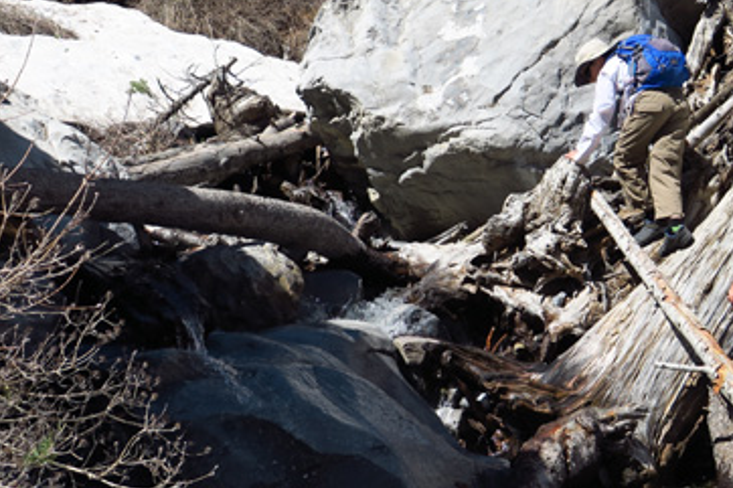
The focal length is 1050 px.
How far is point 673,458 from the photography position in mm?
6256

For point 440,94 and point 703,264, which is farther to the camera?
point 440,94

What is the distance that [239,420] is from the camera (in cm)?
506

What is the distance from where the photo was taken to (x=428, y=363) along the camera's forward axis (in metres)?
6.78

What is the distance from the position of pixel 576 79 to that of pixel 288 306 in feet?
9.43

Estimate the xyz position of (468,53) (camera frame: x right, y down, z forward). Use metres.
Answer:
(0.90, -1.66, 9.17)

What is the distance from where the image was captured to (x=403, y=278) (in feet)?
27.5

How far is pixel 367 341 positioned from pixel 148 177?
253 cm

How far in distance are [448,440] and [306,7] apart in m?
9.53

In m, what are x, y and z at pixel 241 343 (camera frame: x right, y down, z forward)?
(-0.70, 0.57, 6.10)

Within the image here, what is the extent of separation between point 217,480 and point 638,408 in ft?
8.72

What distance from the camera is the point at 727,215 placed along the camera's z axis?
6264 mm

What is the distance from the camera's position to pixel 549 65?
28.5 feet

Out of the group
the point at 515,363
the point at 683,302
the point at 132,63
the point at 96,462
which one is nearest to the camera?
the point at 96,462

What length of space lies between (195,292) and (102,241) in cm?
80

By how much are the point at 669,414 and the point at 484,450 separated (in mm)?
1163

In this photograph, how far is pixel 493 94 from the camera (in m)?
8.72

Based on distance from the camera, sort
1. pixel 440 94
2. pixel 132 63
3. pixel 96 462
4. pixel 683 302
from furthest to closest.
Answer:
pixel 132 63 → pixel 440 94 → pixel 683 302 → pixel 96 462

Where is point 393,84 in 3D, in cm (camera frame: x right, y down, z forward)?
(25, -139, 922)

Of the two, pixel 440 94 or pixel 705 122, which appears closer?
pixel 705 122

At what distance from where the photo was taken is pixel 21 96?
9452 millimetres

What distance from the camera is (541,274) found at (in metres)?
7.79

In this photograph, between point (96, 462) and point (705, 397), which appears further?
point (705, 397)
